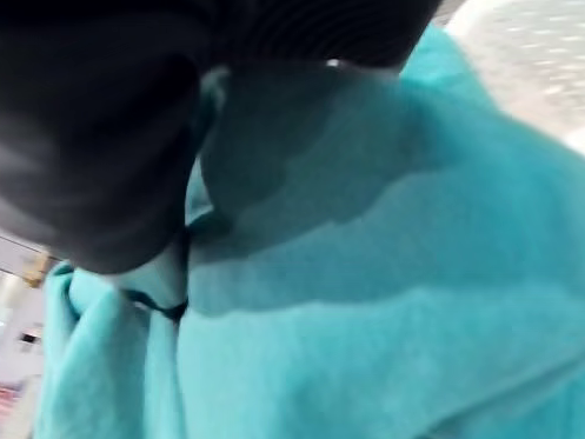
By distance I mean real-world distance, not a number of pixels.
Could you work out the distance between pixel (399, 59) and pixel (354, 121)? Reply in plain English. roughly 0.015 metres
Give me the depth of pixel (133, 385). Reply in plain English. Around 0.099 metres.
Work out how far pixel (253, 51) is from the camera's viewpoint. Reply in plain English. Depth: 0.077 metres.
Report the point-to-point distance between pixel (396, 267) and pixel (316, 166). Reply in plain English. Roughly 0.031 metres in a straight line.
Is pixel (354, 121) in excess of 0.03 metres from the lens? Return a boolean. True
